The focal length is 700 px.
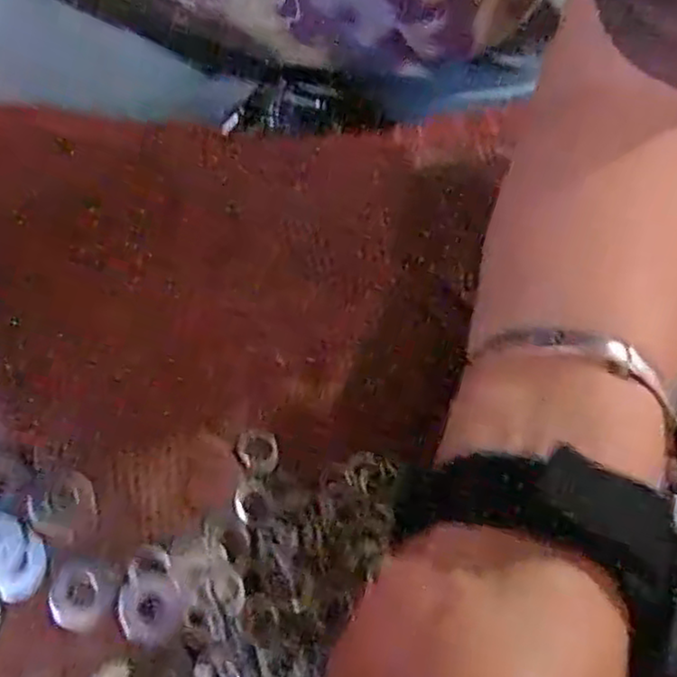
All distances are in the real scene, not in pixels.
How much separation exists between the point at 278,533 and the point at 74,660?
7.7 cm

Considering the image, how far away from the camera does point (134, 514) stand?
244 millimetres

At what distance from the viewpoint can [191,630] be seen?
232 millimetres

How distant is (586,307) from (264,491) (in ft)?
0.410

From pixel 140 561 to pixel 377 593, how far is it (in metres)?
0.108

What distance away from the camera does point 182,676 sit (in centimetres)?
22.9

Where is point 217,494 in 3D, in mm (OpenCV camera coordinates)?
(-43, 55, 248)

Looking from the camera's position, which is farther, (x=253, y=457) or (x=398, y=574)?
(x=253, y=457)

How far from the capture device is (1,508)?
0.786ft

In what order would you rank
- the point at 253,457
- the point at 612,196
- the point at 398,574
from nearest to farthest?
the point at 398,574, the point at 612,196, the point at 253,457

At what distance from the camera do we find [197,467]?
251mm

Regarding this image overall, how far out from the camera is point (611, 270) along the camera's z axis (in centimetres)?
21.6

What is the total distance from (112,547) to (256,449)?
0.194 ft

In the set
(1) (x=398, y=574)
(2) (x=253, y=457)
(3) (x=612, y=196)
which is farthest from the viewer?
(2) (x=253, y=457)

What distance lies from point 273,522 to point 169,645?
0.170 feet

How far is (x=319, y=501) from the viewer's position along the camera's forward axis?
0.245 meters

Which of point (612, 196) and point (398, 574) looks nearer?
point (398, 574)

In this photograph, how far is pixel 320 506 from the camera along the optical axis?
0.244 meters

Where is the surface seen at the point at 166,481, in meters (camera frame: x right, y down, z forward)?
(-0.061, 0.051, 0.248)

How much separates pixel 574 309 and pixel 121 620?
0.583 ft

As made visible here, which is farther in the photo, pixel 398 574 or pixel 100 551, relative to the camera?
pixel 100 551

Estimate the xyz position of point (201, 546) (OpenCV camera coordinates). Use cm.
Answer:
(-4.7, 7.2, 24.2)

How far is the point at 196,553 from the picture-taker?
0.790 feet
